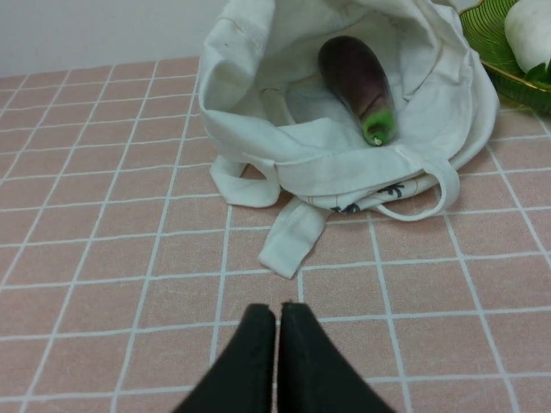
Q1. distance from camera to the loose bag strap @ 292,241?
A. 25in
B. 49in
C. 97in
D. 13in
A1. D. 13in

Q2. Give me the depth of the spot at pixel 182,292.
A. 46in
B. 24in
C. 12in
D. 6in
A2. C. 12in

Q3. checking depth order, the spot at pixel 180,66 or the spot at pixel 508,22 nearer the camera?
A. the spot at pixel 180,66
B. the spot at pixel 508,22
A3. B. the spot at pixel 508,22

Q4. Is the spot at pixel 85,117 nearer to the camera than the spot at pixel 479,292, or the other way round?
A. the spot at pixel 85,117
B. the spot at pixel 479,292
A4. B. the spot at pixel 479,292

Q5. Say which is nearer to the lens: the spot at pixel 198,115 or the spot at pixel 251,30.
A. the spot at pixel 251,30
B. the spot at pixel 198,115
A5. A. the spot at pixel 251,30

